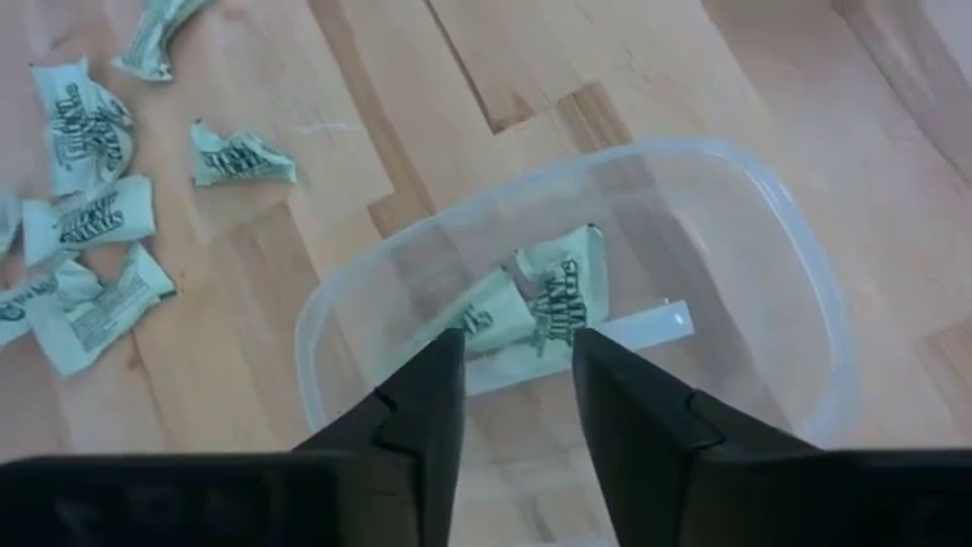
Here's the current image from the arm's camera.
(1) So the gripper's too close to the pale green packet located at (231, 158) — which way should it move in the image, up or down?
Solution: Down
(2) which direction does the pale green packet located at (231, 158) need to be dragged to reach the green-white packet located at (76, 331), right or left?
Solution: Left
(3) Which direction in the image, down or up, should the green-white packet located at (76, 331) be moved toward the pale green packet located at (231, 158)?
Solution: Up
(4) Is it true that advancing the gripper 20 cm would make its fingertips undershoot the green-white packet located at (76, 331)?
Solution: No
